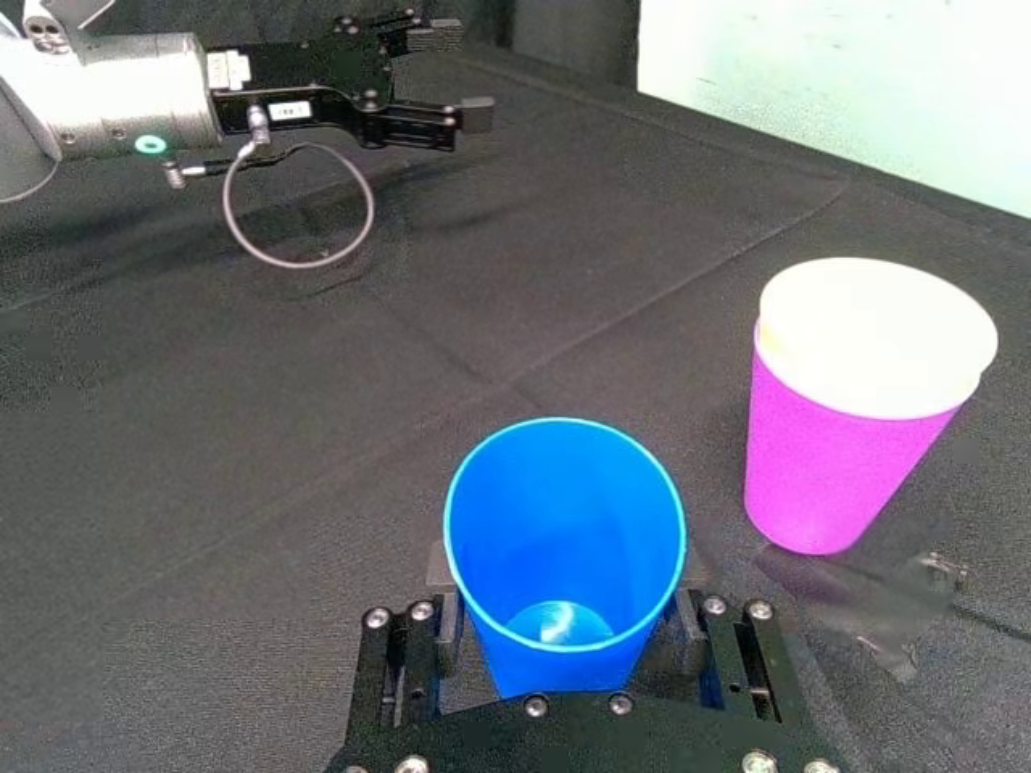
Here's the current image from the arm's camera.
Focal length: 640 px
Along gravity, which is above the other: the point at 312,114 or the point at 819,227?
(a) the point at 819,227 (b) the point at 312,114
b
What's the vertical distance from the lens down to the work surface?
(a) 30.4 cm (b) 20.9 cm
b
